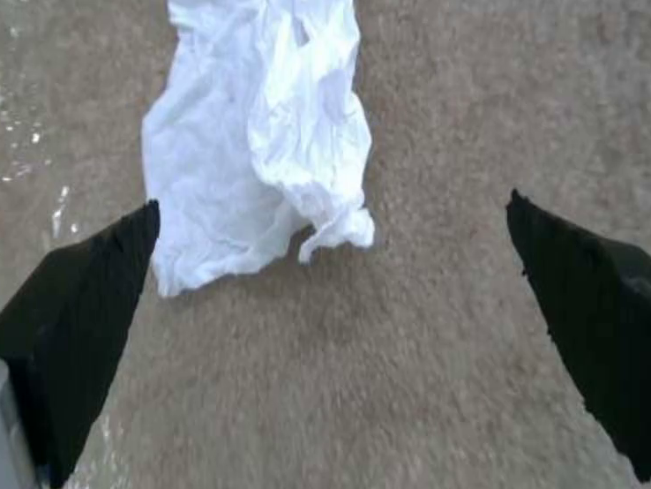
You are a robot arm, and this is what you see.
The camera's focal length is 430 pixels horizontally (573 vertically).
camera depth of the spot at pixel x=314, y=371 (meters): 0.166
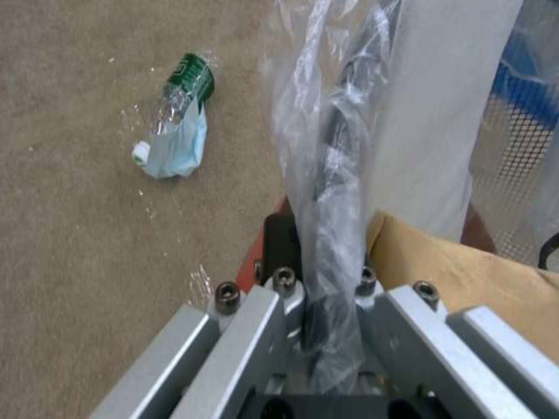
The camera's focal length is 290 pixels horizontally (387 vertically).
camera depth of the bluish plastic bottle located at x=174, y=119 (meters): 0.400
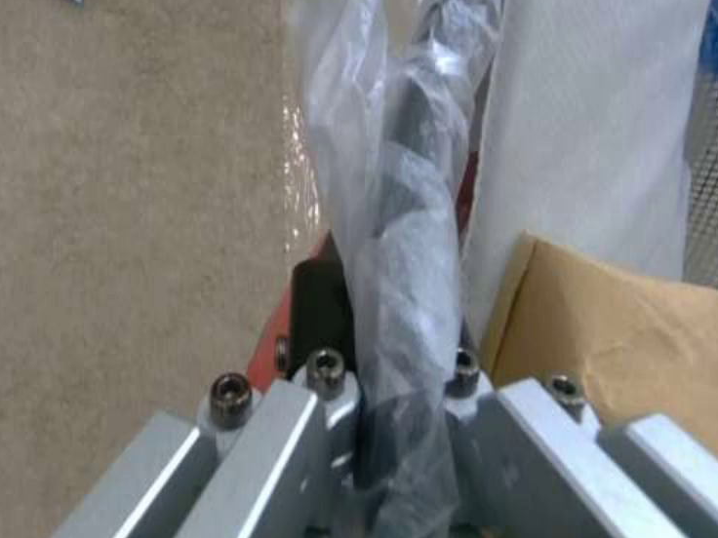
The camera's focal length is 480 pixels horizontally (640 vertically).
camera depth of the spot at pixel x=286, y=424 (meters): 0.078
